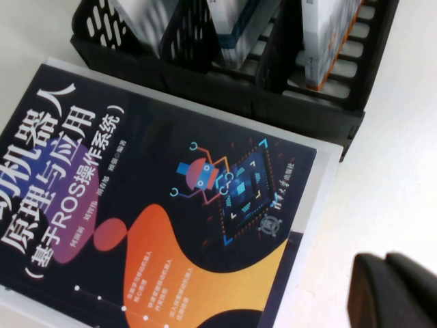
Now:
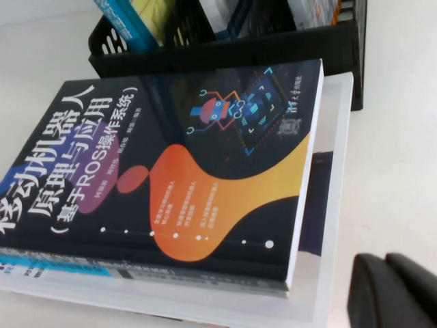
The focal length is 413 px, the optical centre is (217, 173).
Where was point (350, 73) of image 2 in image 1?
[341, 147]
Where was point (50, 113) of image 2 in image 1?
[24, 108]
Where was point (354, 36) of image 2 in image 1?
[356, 124]
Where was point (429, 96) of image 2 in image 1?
[408, 166]
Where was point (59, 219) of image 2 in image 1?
[33, 260]
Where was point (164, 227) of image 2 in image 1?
[136, 305]
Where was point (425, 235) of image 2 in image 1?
hidden
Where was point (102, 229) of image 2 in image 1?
[76, 287]
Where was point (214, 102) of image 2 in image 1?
[202, 164]
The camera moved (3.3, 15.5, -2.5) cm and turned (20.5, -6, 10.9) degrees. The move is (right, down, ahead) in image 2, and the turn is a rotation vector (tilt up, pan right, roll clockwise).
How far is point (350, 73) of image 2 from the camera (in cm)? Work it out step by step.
Same point in image 1: (341, 147)
Lens distortion: small
Corrected for the turn = (341, 147) rotated by (-20.5, 6, -10.9) degrees = (402, 270)
Disparity in y = 270 − 73 = 197 px
Pixels from centre = 270 − 173 = 97 px
Depth = (focal length × move down − pixels from centre × move ahead) / disparity = (413 × 15.5 − 97 × (-2.5)) / 197 = (6401.5 − (-242.5)) / 197 = 6644 / 197 = 33.7 cm
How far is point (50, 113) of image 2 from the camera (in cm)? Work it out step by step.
Same point in image 1: (24, 108)
Lens distortion: small
Corrected for the turn = (24, 108) rotated by (-20.5, 6, -10.9) degrees = (76, 290)
Disparity in y = 290 − 113 = 177 px
Pixels from centre = 290 − 173 = 117 px
Depth = (focal length × move down − pixels from centre × move ahead) / disparity = (413 × 15.5 − 117 × (-2.5)) / 177 = (6401.5 − (-292.5)) / 177 = 6694 / 177 = 37.8 cm
